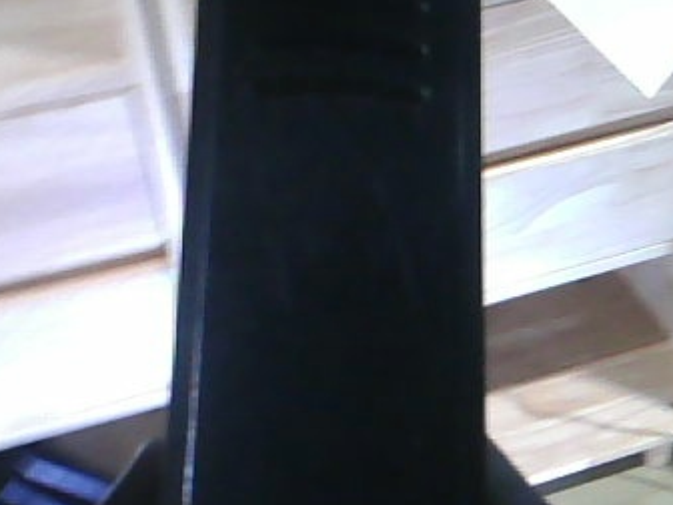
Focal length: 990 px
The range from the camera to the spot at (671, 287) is 122.3 cm.
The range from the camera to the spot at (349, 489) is 9.0 cm.
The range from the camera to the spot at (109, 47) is 60.9 cm.
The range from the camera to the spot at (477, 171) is 10.5 cm.
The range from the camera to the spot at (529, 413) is 120.8 cm.
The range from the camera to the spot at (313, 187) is 10.0 cm.
